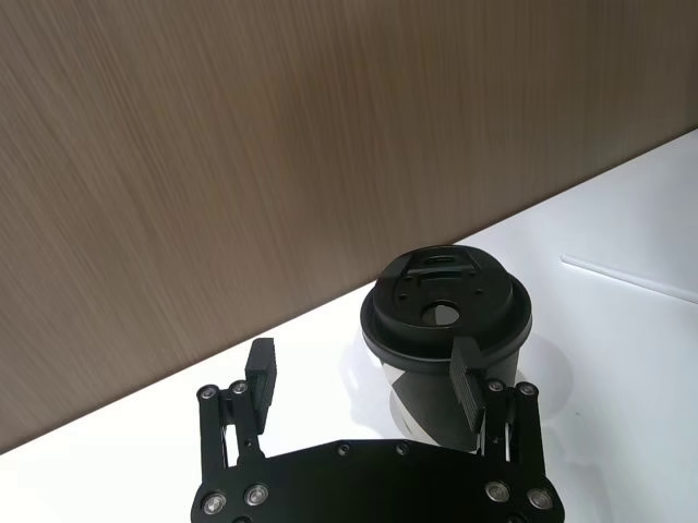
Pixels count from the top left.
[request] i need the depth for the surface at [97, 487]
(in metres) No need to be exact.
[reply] 0.29 m
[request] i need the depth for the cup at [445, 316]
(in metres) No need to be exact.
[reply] 0.21 m
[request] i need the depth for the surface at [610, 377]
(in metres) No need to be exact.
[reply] 0.26 m
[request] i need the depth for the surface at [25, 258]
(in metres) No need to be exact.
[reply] 0.30 m
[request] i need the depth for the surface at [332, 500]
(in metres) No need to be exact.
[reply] 0.11 m
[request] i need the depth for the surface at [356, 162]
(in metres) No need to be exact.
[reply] 0.38 m
